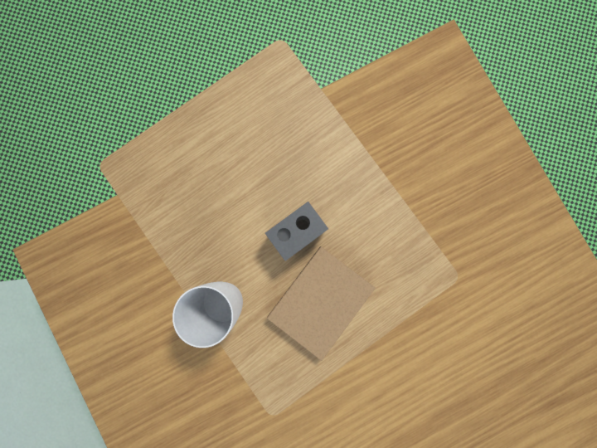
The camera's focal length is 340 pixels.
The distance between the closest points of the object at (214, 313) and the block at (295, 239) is 7.4 cm.
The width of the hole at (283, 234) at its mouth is 1.7 cm.
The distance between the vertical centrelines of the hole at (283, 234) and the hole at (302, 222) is 2.8 cm.
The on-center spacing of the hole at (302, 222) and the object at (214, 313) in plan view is 15.4 cm.
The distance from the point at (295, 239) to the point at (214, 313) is 16.2 cm.
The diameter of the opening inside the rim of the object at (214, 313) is 6.4 cm.
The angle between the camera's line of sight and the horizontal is 86 deg.
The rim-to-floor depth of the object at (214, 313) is 10.0 cm.
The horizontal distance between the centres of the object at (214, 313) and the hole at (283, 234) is 12.7 cm.
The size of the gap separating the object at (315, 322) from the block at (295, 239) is 1.3 cm.
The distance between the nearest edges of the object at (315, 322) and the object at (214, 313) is 3.5 cm.
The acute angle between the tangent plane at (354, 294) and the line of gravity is 90 deg.
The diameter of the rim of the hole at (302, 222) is 1.8 cm.
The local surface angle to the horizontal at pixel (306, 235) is 0 deg.
